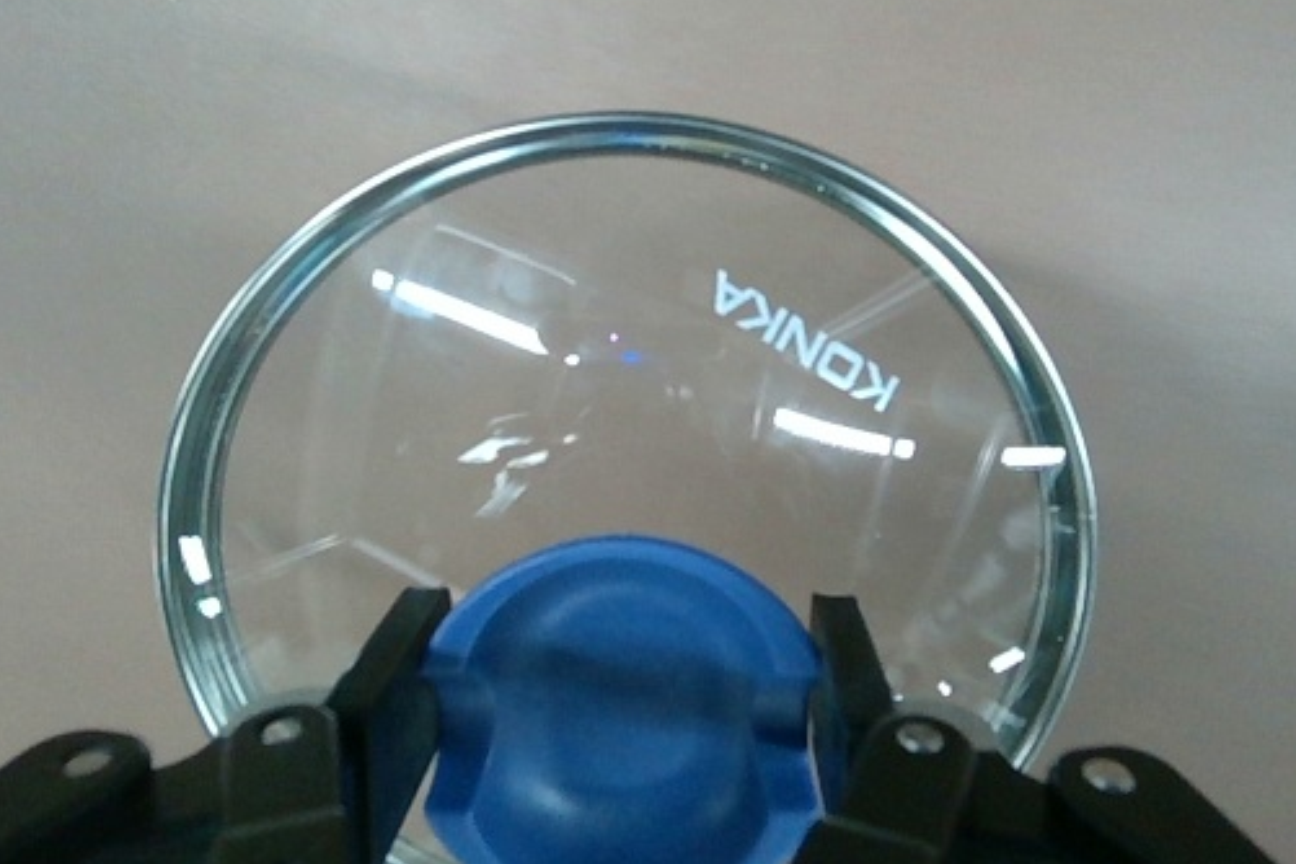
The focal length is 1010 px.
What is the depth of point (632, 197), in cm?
33.1
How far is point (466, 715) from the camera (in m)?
0.14
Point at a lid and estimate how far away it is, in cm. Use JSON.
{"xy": [686, 329], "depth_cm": 33.2}
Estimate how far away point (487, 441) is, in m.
0.34
